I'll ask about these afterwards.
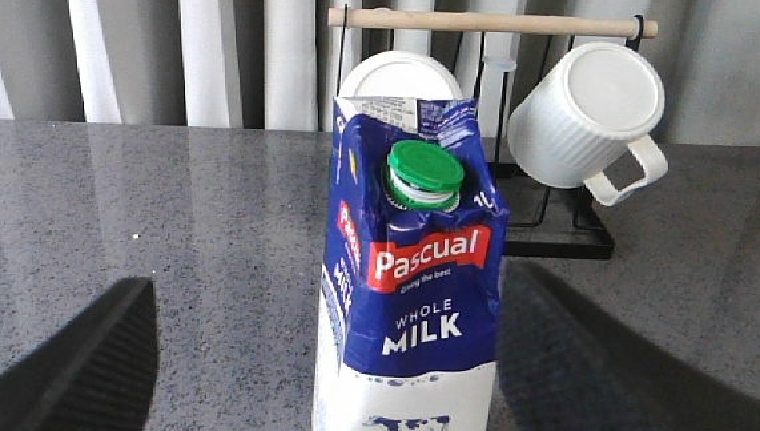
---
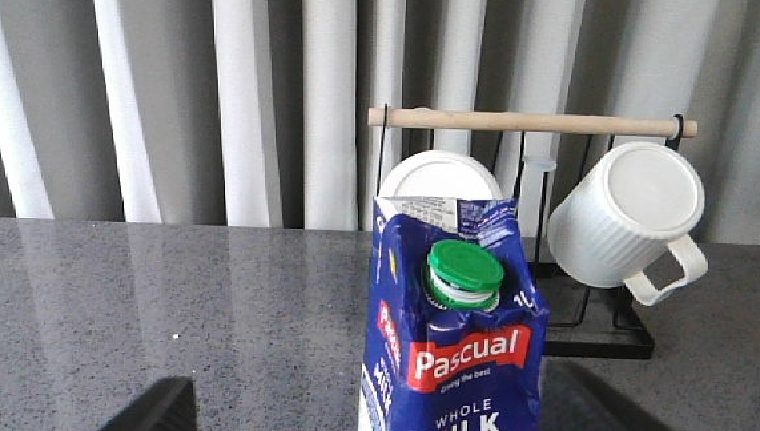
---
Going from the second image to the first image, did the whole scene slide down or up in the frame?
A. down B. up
B.
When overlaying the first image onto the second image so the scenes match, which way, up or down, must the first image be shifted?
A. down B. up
A.
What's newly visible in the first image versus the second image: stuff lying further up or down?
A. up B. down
B.
